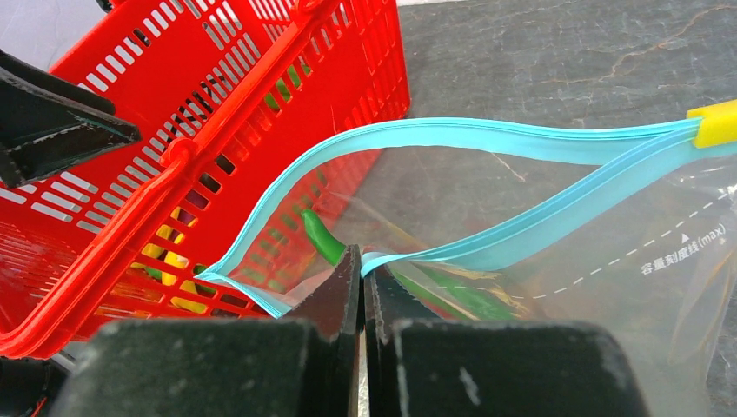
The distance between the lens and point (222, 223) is 0.304 m.
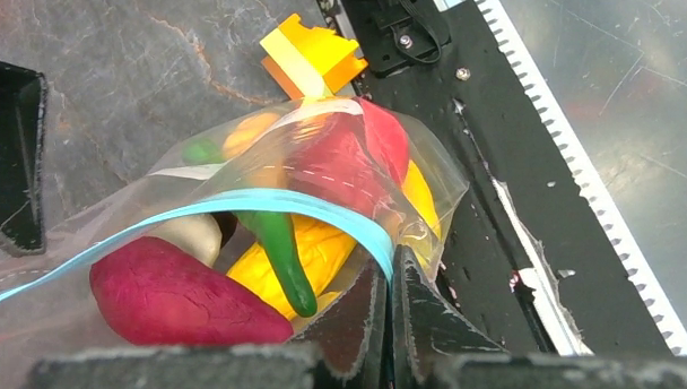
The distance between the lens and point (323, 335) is 0.083 m.
